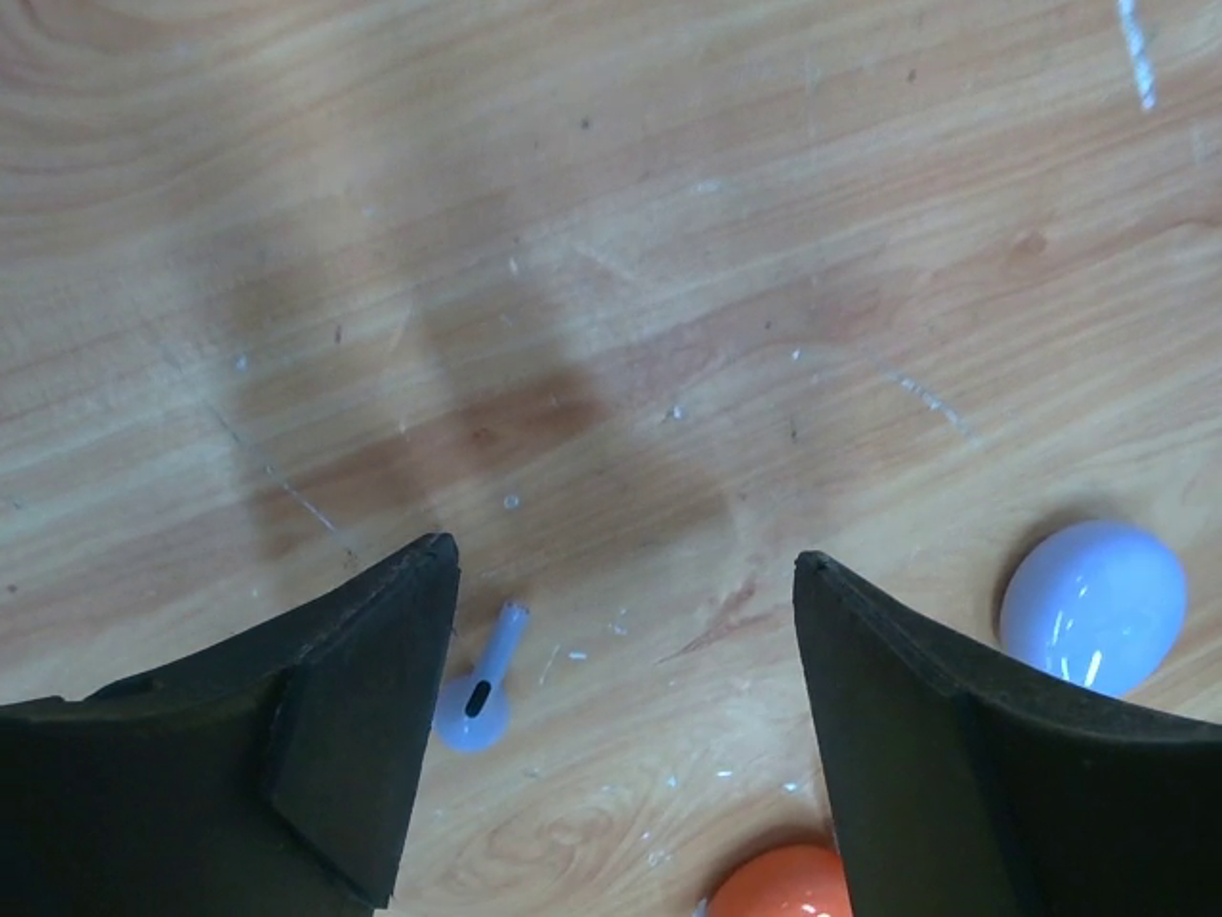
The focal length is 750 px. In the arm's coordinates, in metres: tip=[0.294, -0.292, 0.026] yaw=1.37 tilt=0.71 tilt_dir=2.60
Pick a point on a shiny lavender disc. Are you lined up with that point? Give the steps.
Shiny lavender disc: pixel (1093, 602)
Going straight down, the gripper lands at: (602, 536)
Error right in the picture ≈ 0.121 m
Error up in the picture ≈ -0.020 m
Picture right, in the arm's axes = (cos(yaw), sin(yaw)) = (cos(1.37), sin(1.37)) = (0.199, 0.980)
Picture up, in the arm's axes = (-sin(yaw), cos(yaw)) = (-0.980, 0.199)
Move = error right × picture right + error up × picture up = 0.121 × (0.199, 0.980) + (-0.020) × (-0.980, 0.199) = (0.044, 0.115) m
Goal = tip + move = (0.294, -0.292) + (0.044, 0.115) = (0.338, -0.177) m
Distance to move = √(0.044² + 0.115²) = 0.123 m
Lined up (within 0.02 m)? 0.123 ≥ 0.02, so no
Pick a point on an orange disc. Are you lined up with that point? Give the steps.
Orange disc: pixel (783, 889)
Going straight down, the gripper lands at: (602, 536)
Error right in the picture ≈ 0.045 m
Error up in the picture ≈ -0.092 m
Picture right, in the arm's axes = (cos(yaw), sin(yaw)) = (cos(1.37), sin(1.37)) = (0.199, 0.980)
Picture up, in the arm's axes = (-sin(yaw), cos(yaw)) = (-0.980, 0.199)
Move = error right × picture right + error up × picture up = 0.045 × (0.199, 0.980) + (-0.092) × (-0.980, 0.199) = (0.099, 0.026) m
Goal = tip + move = (0.294, -0.292) + (0.099, 0.026) = (0.393, -0.266) m
Distance to move = √(0.099² + 0.026²) = 0.102 m
Lined up (within 0.02 m)? 0.102 ≥ 0.02, so no
